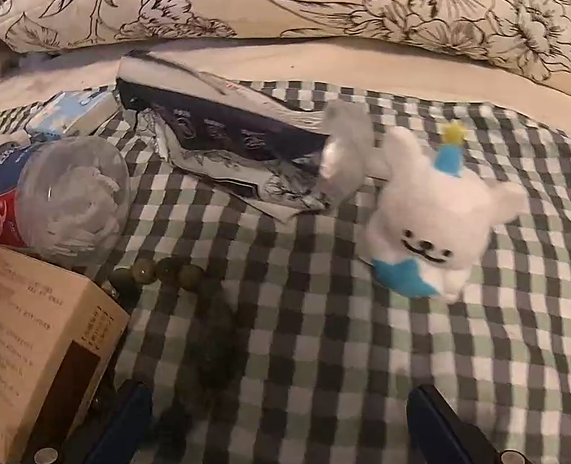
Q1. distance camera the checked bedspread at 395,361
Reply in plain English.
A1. The camera is separated from the checked bedspread at 395,361 by 0.126 metres.

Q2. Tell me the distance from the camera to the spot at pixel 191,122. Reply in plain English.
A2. The spot at pixel 191,122 sits 0.129 metres from the camera.

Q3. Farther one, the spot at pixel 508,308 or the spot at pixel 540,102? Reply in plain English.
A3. Between the spot at pixel 508,308 and the spot at pixel 540,102, the greater distance from the camera belongs to the spot at pixel 540,102.

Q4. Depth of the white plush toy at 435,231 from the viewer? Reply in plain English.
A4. In this image, the depth of the white plush toy at 435,231 is roughly 0.111 metres.

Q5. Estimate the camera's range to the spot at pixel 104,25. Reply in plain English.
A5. The spot at pixel 104,25 lies at roughly 0.263 metres from the camera.

